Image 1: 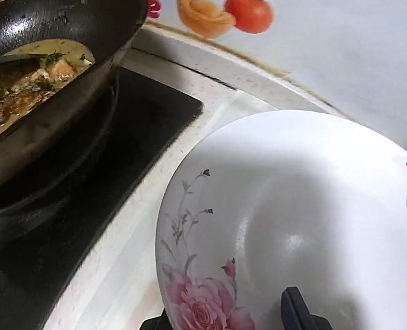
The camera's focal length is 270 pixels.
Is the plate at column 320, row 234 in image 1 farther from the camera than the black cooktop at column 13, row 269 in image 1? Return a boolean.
false

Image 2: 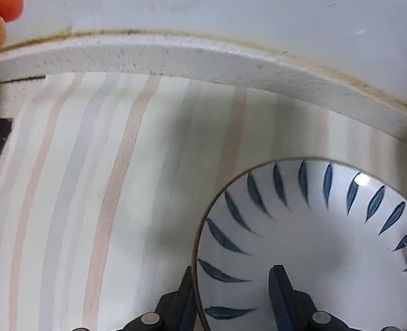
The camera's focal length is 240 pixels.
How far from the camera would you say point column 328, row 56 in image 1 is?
Roughly 28.8 cm from the viewpoint.

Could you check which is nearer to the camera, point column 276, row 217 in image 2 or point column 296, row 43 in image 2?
Point column 276, row 217 in image 2 is closer to the camera.

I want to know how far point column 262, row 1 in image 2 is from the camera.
It's about 18.2 cm away.

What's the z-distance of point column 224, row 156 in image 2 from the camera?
I'd say 20.7 cm.

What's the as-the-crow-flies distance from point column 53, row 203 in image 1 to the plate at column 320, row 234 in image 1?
Best guess: 21.9 cm.

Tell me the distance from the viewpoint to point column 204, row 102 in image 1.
Somewhere near 32.3 cm.

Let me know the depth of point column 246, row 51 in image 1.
34.1 cm, roughly.

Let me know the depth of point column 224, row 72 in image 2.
Roughly 23.7 cm.

